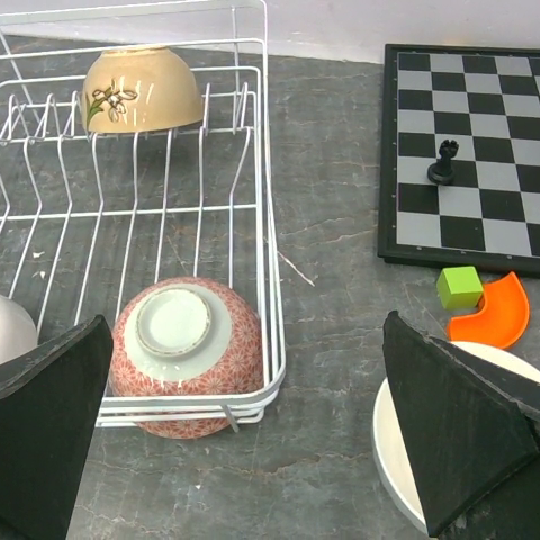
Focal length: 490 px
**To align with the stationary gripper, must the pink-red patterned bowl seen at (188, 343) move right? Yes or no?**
yes

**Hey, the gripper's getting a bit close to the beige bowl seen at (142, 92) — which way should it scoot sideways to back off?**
right

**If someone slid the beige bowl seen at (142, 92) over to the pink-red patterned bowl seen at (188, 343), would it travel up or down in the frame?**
down

